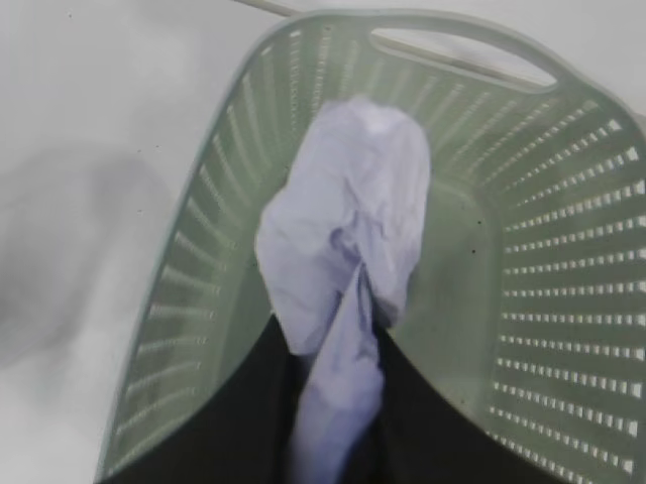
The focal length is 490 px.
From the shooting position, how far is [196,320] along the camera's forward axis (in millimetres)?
203

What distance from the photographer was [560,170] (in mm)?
200

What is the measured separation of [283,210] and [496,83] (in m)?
0.12

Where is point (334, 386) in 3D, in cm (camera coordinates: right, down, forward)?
(0.2, 2.8, 8.4)

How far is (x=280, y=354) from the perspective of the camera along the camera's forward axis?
9.5 centimetres

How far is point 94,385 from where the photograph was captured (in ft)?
0.72

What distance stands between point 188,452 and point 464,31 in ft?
0.84

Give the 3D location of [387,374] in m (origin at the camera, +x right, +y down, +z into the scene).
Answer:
(0.011, 0.027, 0.088)

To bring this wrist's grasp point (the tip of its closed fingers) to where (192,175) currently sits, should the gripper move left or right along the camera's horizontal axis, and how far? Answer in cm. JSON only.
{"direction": "left", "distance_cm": 4.1}

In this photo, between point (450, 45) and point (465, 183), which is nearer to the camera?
point (465, 183)

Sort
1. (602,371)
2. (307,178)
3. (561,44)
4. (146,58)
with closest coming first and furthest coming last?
(307,178) < (602,371) < (146,58) < (561,44)

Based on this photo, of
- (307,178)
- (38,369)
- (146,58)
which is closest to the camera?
(307,178)

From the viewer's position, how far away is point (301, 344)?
9.5cm

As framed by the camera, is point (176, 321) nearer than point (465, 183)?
Yes

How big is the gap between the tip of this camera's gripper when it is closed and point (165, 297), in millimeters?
64

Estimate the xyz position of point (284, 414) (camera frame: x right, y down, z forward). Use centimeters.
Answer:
(-0.7, 3.3, 8.5)

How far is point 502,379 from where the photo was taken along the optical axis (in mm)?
225

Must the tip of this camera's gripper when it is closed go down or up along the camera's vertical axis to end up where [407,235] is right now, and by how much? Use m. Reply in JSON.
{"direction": "up", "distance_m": 0.023}

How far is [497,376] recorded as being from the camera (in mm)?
229

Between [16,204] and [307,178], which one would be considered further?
[16,204]

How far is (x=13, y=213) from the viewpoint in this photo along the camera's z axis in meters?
0.23

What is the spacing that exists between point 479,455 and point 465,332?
179 mm

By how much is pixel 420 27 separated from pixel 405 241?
0.20 meters

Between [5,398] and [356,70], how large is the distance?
0.663ft

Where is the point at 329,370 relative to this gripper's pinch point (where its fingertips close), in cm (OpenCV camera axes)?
(0.2, 0.0, -3.5)

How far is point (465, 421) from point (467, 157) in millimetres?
171

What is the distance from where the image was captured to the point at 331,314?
0.09m
